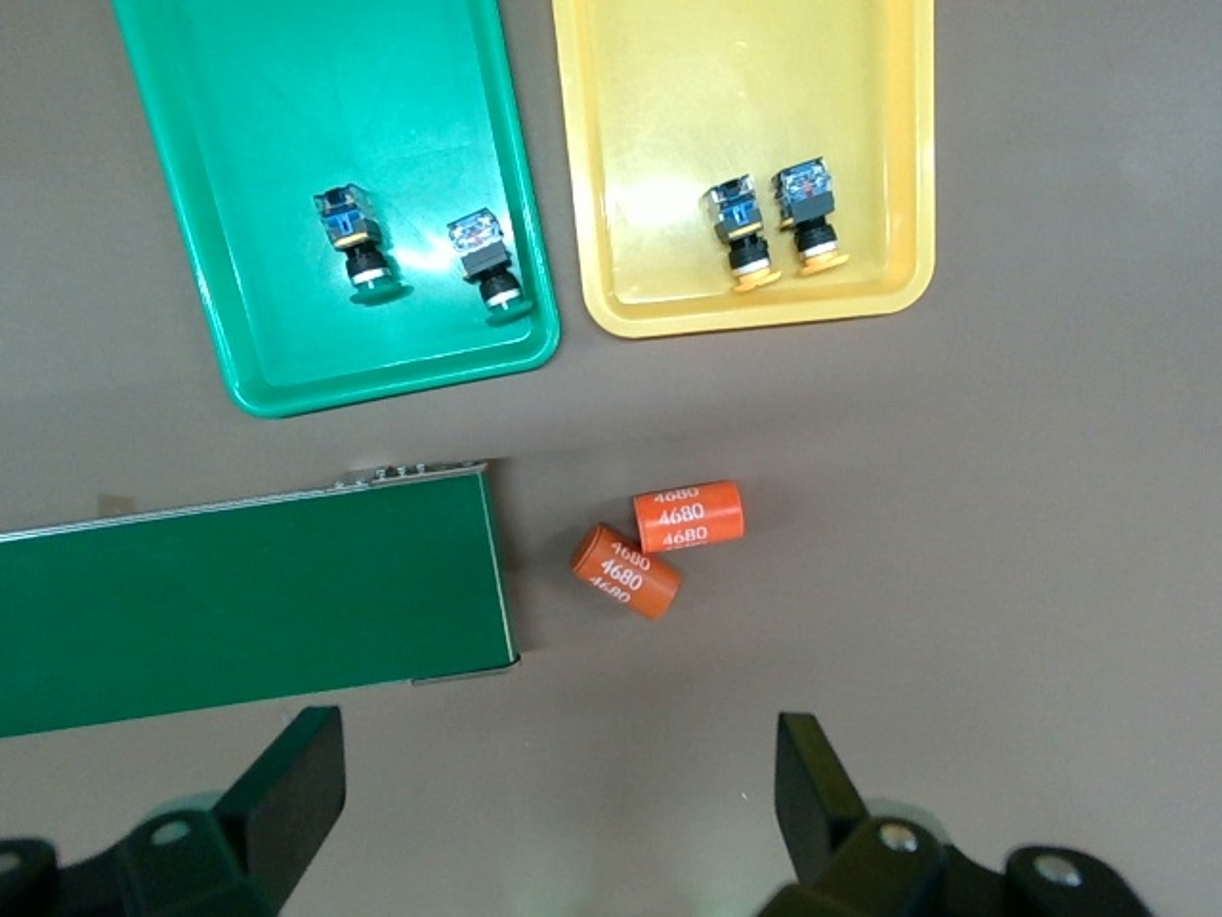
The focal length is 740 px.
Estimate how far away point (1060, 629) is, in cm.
64.9
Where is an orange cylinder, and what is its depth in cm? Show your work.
Pixel: (608, 562)
Edges: (581, 544), (670, 600)
Apparent size = √((670 − 581)² + (600 − 544)²) = 105 px
Actual size ≈ 8.6 cm
Depth = focal length × actual size / apparent size = 740 × 8.6 / 105 = 60.6 cm
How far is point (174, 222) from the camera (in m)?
0.545
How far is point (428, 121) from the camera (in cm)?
54.0
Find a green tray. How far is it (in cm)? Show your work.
Pixel: (277, 100)
Edges: (178, 213), (523, 145)
Apparent size = √((523 − 178)² + (213 − 145)²) = 352 px
Actual size ≈ 25.1 cm
Depth = focal length × actual size / apparent size = 740 × 25.1 / 352 = 52.8 cm
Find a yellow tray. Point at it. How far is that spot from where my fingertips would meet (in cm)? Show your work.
Where the fingertips would meet: pixel (567, 730), depth ≈ 16.4 cm
Yellow tray: pixel (690, 96), depth ≈ 54.4 cm
Ahead = object depth − fingertip depth = 54.4 − 16.4 = 38.0 cm
Right of the fingertips ≈ 6.6 cm
Down from the fingertips ≈ -33.0 cm
Straight-line distance = √(ahead² + right² + down²) = √(38.0² + 6.6² + (-33.0)²) = 50.8 cm
